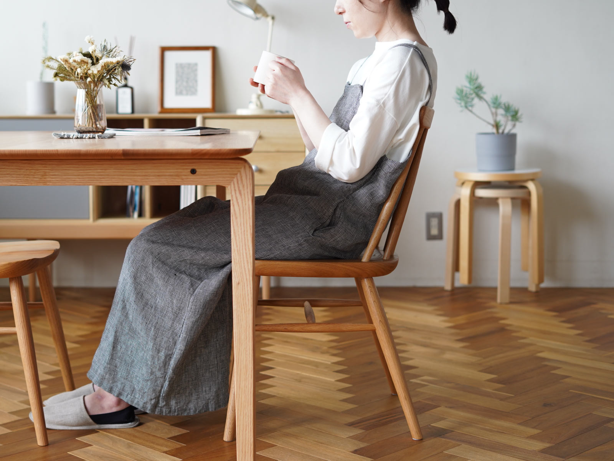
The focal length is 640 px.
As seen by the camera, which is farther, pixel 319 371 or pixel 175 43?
pixel 175 43

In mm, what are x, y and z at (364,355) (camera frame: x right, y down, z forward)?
(192, 419, 2158)

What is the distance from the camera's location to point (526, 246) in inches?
124

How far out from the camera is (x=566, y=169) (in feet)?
10.6

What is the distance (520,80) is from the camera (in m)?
3.18

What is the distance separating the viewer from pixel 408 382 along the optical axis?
1914 millimetres

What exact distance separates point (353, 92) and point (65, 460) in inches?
41.8

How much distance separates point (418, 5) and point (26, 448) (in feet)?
4.57

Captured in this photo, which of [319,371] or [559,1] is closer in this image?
[319,371]

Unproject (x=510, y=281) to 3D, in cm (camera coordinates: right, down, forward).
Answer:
(103, 26, 324)

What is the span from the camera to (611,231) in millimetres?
3242

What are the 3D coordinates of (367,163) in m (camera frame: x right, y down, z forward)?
(0.13, -0.14, 1.37)

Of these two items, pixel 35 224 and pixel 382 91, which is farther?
pixel 35 224

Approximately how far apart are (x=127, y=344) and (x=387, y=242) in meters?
0.64

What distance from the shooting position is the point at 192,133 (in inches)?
58.5

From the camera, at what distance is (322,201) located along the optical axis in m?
1.45

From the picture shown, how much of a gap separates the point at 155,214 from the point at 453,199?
1.41 meters

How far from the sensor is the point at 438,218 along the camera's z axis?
3.25 metres

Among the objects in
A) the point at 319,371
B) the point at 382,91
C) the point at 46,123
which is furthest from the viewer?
the point at 46,123

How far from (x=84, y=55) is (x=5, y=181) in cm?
55

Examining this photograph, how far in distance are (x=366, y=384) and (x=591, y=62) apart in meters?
2.18

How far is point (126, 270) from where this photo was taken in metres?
1.43

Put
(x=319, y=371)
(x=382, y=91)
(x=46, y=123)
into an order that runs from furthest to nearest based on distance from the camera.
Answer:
(x=46, y=123)
(x=319, y=371)
(x=382, y=91)
